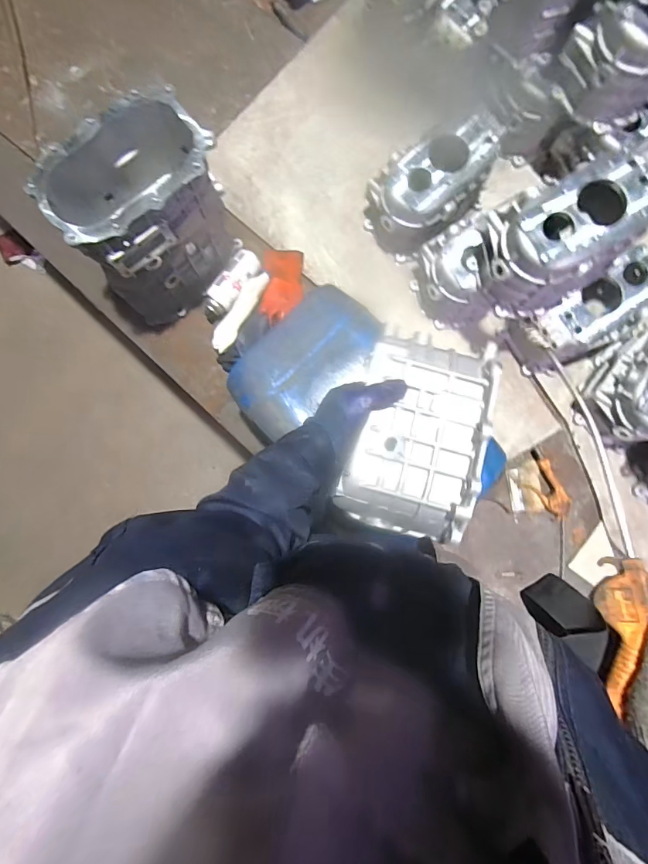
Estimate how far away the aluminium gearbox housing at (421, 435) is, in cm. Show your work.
Edge pixels: (489, 343), (438, 542)
Real span ~ 25.9 cm
Span in pixels = sqrt((489 - 438)**2 + (542 - 343)**2) = 205 px
Focal length ~ 430 px
Distance = focal length * real span / span in pixels = 430 * 25.9 / 205 = 54.3 cm
